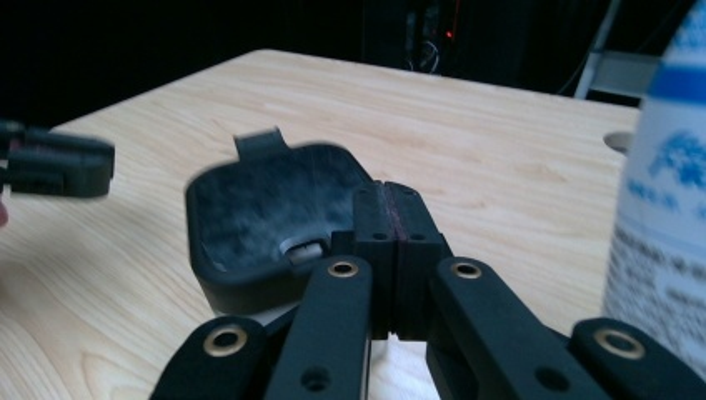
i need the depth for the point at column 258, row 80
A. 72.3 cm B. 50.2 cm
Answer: B.
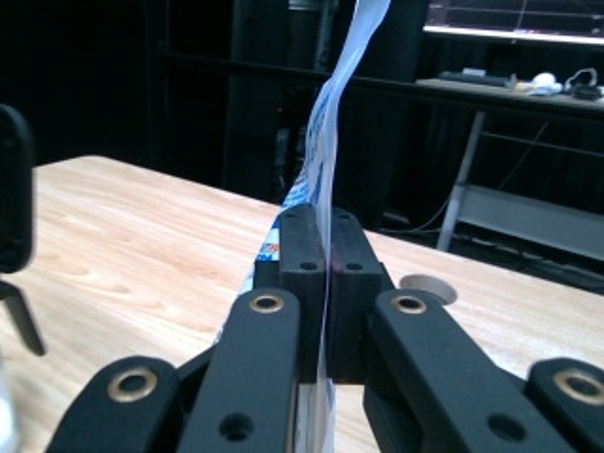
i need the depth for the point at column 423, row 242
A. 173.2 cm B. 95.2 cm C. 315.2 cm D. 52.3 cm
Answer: A.
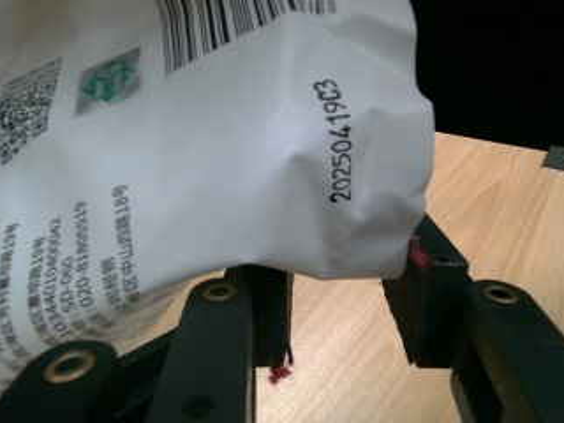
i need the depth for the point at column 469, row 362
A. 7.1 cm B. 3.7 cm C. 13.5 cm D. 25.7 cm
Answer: A.
